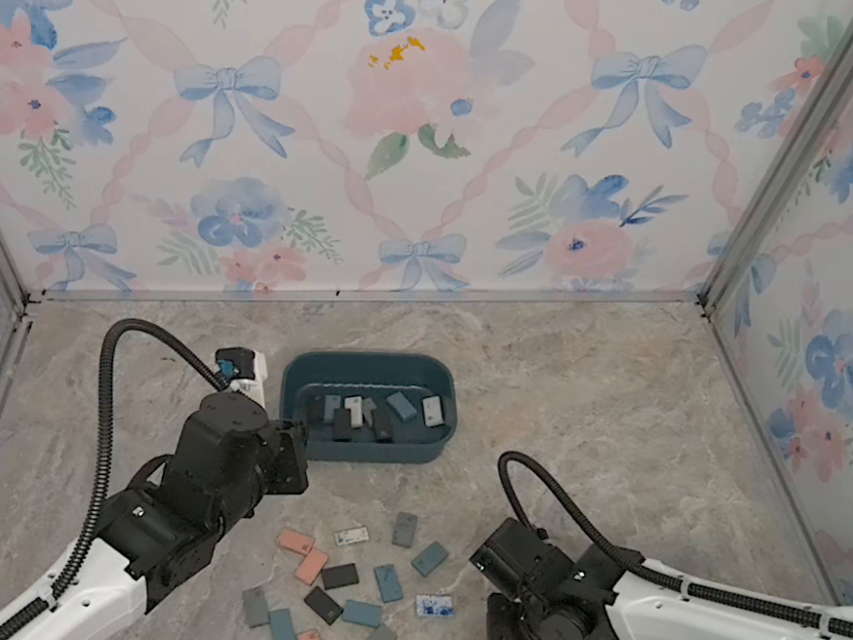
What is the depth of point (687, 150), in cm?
105.2
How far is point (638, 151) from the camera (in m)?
1.05
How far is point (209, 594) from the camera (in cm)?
90.7
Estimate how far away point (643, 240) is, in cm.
117.7
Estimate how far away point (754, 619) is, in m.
0.52
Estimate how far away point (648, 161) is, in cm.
105.8
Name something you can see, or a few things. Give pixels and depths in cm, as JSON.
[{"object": "grey eraser", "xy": [255, 605], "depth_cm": 89.8}, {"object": "teal eraser", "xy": [284, 638], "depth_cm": 86.9}, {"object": "teal eraser", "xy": [369, 615], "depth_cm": 89.1}, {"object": "pink eraser", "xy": [311, 566], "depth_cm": 92.5}, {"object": "pink eraser", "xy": [303, 542], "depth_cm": 94.5}, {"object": "blue eraser", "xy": [387, 580], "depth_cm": 91.5}]
